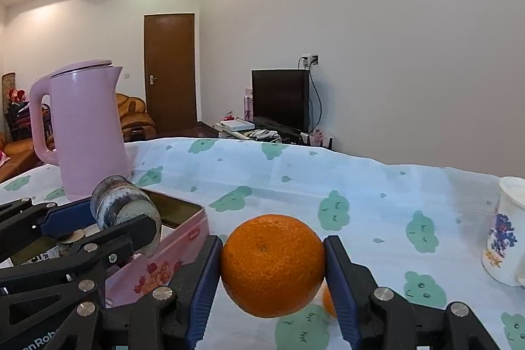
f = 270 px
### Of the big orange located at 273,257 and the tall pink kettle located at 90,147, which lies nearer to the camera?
the big orange

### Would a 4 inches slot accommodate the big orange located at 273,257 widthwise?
yes

